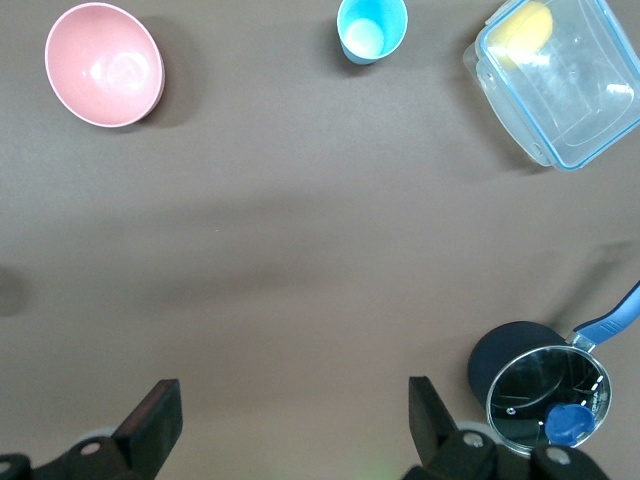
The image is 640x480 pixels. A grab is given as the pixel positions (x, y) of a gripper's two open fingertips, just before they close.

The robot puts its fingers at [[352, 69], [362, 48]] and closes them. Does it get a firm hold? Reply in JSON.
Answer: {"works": true}

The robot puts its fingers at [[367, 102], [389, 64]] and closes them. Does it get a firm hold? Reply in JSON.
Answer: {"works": false, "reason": "blocked"}

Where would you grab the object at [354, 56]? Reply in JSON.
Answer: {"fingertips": [[353, 69], [361, 48]]}

